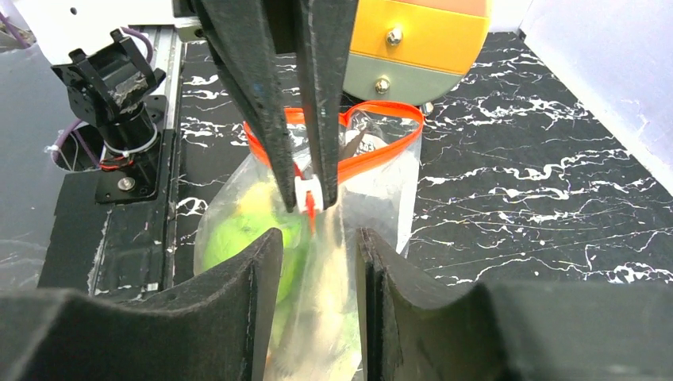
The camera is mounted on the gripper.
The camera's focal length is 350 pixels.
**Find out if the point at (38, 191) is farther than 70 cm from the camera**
no

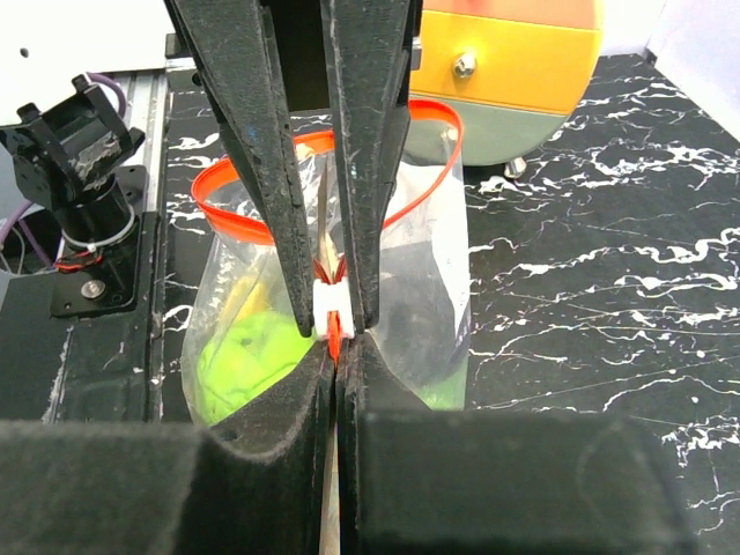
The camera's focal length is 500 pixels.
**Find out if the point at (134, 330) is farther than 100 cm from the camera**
no

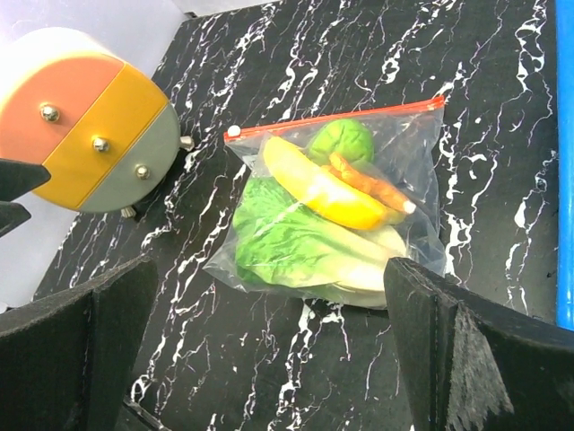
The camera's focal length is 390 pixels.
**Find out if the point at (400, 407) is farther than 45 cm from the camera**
no

